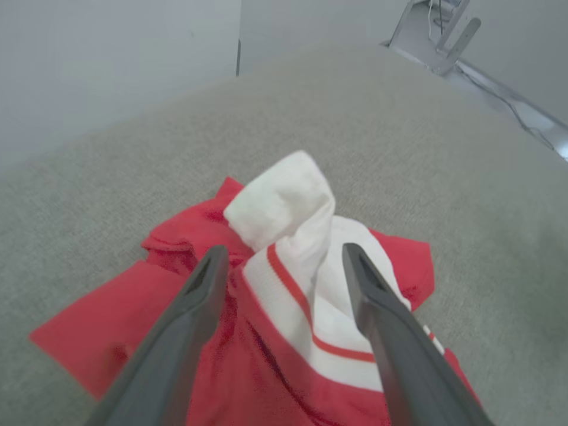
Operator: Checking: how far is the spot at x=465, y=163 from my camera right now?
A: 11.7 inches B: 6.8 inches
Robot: A
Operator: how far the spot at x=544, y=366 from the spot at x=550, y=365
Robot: 0.3 inches.
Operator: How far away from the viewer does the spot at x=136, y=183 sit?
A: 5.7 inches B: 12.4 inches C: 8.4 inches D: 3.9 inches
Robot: C
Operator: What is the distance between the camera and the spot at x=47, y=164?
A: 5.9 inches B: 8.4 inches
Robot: B
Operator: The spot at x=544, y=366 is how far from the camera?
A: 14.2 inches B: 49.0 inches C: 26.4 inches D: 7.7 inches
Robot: D
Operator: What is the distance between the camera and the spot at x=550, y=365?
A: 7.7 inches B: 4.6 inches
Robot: A
